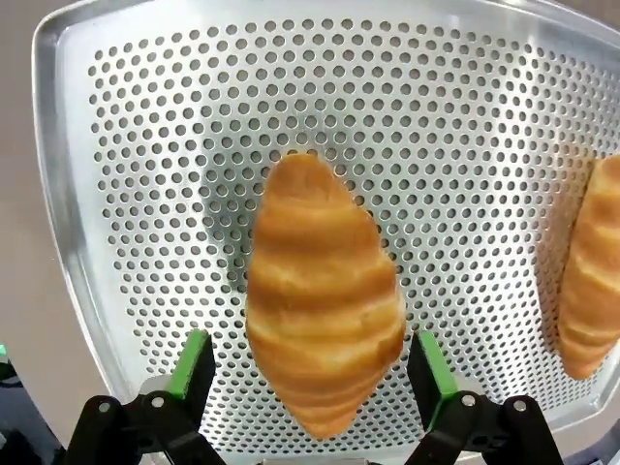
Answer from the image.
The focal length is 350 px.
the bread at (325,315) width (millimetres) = 60
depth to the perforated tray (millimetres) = 138
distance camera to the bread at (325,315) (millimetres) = 122
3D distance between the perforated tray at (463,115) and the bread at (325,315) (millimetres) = 104
